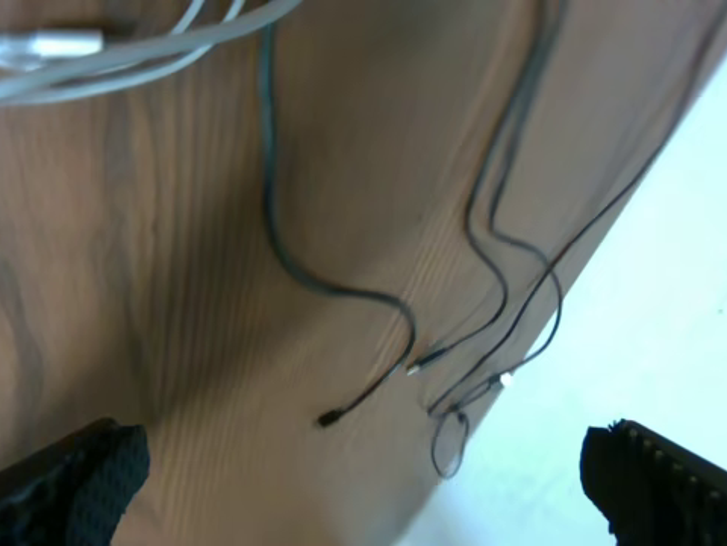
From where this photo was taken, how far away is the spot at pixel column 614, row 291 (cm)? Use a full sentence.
The range from the camera to the spot at pixel column 614, row 291 is 61.1 cm.

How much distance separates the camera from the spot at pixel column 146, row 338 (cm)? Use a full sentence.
Measured from the camera, the spot at pixel column 146, row 338 is 25.5 cm away.

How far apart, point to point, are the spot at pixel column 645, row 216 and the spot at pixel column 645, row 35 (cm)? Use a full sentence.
The distance from the spot at pixel column 645, row 216 to the spot at pixel column 645, row 35 is 25.7 cm.

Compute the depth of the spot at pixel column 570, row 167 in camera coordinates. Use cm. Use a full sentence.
The camera sees the spot at pixel column 570, row 167 at a depth of 42.4 cm.

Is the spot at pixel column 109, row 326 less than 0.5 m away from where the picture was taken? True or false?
True

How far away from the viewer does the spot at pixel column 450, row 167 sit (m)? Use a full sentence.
The z-distance from the camera to the spot at pixel column 450, row 167 is 0.317 m.

